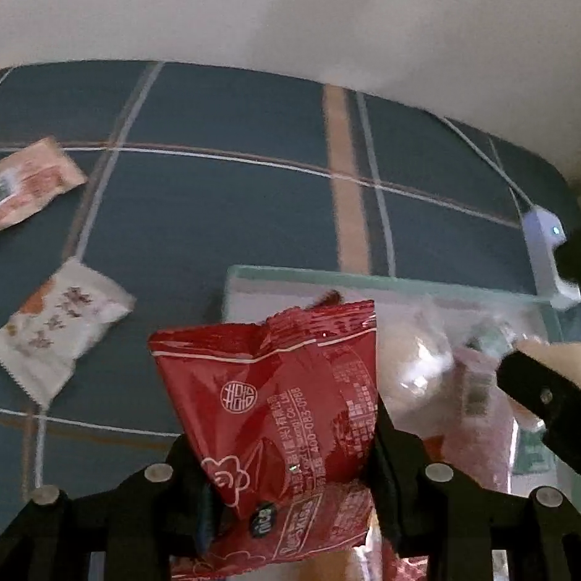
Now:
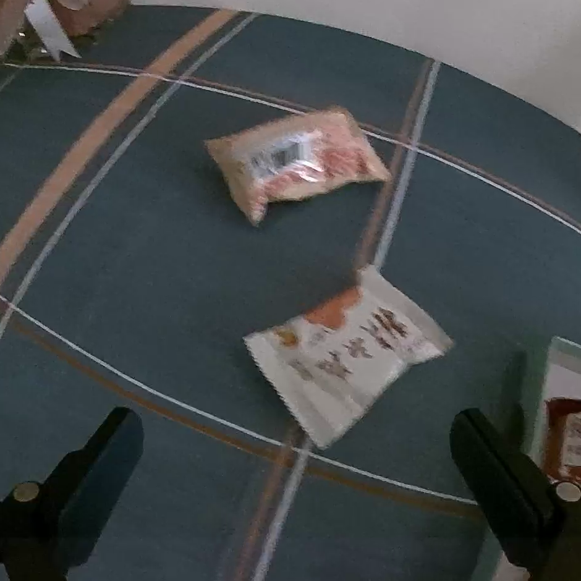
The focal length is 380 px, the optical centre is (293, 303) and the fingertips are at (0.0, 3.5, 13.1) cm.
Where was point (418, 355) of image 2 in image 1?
[105, 315]
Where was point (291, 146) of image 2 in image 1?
[2, 182]
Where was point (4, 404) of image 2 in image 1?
out of view
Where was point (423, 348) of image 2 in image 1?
[108, 309]
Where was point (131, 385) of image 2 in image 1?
out of view
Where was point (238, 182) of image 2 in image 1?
out of view
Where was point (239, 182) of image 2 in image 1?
out of view
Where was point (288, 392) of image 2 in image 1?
[18, 371]
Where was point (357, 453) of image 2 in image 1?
[82, 409]
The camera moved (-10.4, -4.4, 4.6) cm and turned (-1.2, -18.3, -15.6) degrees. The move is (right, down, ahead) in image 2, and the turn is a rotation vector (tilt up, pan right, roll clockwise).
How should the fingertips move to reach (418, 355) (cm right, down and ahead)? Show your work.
Same point in image 1: (105, 315)
Lens distortion: too large to triangulate
Depth by eye ≈ 18.6 cm
Right of the camera ≈ 6.4 cm
Down from the camera ≈ 2.7 cm
From the fingertips = (right, down, depth) - fingertips = (6.4, 2.7, 18.6) - (0.0, 3.5, 13.1) = (6.4, -0.8, 5.5) cm
Would the fingertips close on that exact spot? no
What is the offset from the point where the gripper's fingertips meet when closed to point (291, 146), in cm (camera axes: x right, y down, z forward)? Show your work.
Same point in image 1: (2, 182)
Lens distortion: too large to triangulate
Depth by eye ≈ 20.4 cm
Right of the camera ≈ -0.1 cm
Down from the camera ≈ -8.9 cm
From the fingertips = (right, down, depth) - fingertips = (-0.1, -8.9, 20.4) - (0.0, 3.5, 13.1) = (-0.1, -12.4, 7.3) cm
Would the fingertips close on that exact spot? no
